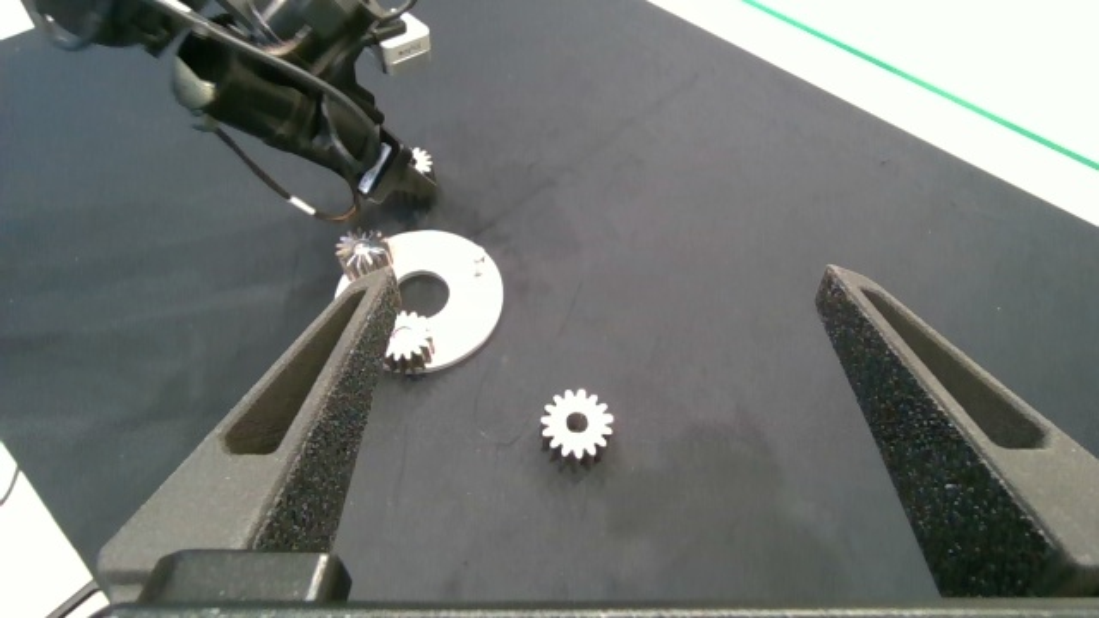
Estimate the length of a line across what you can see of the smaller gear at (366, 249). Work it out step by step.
True size ≈ 3.9 cm
Edge pixels: (340, 261), (384, 242)
Size in the image = √((384 - 340)² + (261 - 242)²) = 48 px
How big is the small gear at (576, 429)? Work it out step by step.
True size ≈ 4.8 cm
Edge pixels: (576, 392), (576, 460)
Size in the image = 460 - 392 = 68 px
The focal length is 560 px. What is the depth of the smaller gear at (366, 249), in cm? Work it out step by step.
Distance = focal length × true size / size in the image = 560 × 3.9 / 48 = 45.5 cm
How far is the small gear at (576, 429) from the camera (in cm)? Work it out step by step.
Distance = focal length × true size / size in the image = 560 × 4.8 / 68 = 39.5 cm
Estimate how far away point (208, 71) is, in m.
0.33
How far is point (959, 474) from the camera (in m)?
0.08
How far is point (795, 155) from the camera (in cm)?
58.9
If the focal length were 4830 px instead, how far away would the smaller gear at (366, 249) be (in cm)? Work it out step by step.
Distance = focal length × true size / size in the image = 4830 × 3.9 / 48 = 392.4 cm
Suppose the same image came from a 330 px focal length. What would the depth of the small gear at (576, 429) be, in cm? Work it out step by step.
Distance = focal length × true size / size in the image = 330 × 4.8 / 68 = 23.3 cm
